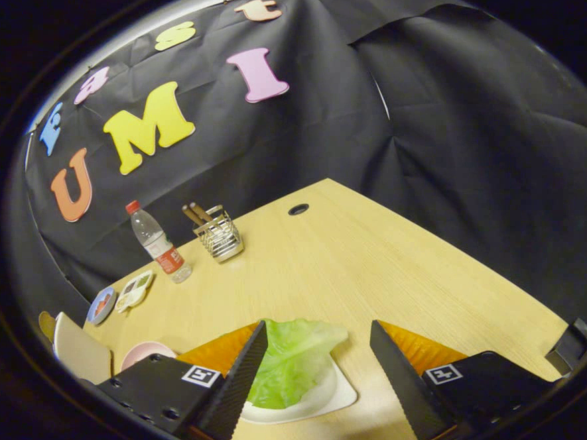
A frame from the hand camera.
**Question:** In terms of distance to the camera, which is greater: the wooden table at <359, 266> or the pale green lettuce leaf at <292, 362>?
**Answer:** the wooden table

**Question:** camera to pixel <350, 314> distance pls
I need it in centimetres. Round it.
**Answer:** 22 centimetres

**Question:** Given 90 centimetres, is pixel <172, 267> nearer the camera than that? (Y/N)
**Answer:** Y

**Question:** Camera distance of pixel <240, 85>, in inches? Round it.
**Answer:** 25 inches

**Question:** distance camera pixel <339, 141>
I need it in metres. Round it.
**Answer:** 0.79 metres

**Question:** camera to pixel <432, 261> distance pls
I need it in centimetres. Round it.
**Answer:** 24 centimetres

